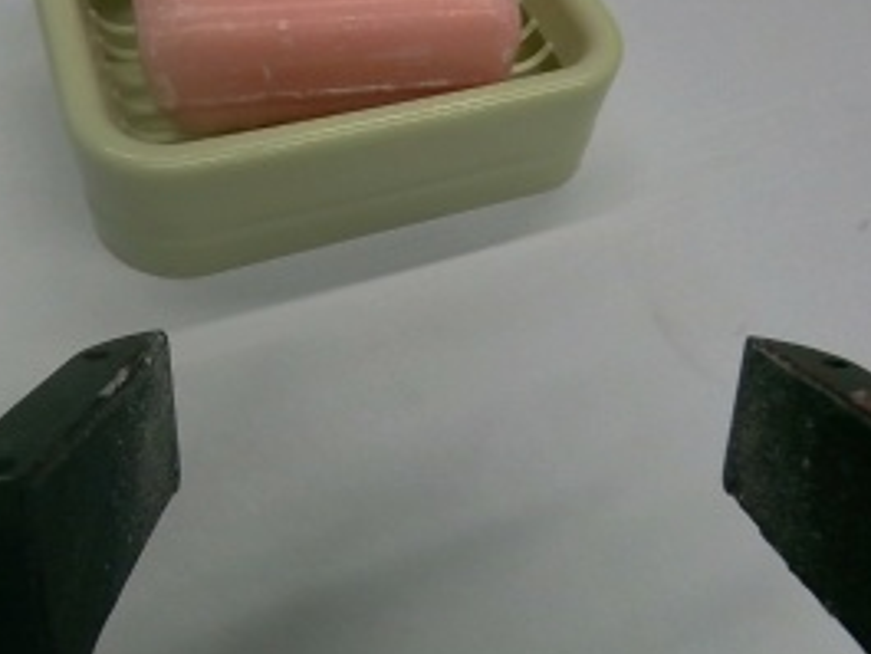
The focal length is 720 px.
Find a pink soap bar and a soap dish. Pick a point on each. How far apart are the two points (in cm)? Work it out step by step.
Pink soap bar: pixel (297, 27), depth ≈ 13.5 cm
Soap dish: pixel (208, 205), depth ≈ 14.0 cm
Difference in the image plane ≈ 3.8 cm
Depth difference = 14.0 - 13.5 = 0.5 cm
Straight-line distance = √(difference in the image plane² + depth difference²) = √(3.8² + 0.5²) = 3.8 cm
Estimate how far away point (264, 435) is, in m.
0.142
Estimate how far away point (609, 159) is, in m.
0.187
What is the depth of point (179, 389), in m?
0.145
